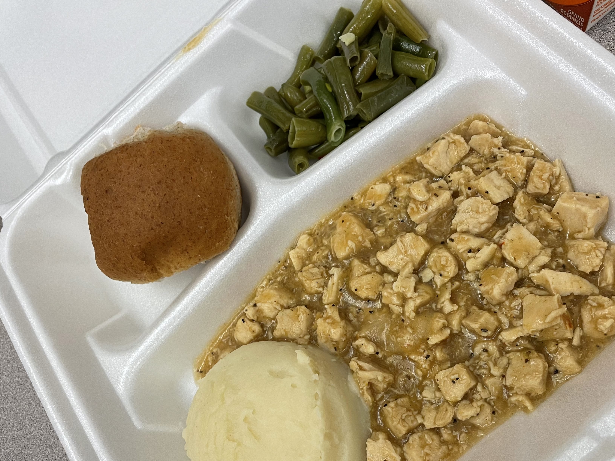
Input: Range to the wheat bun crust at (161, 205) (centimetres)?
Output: I'd say 25 centimetres.
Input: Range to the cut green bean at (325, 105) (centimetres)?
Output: I'd say 26 centimetres.
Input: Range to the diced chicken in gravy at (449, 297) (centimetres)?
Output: I'd say 23 centimetres.
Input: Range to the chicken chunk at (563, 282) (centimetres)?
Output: I'd say 22 centimetres.
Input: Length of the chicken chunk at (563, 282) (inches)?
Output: About 1 inch.
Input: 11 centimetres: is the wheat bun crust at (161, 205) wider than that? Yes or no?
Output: no
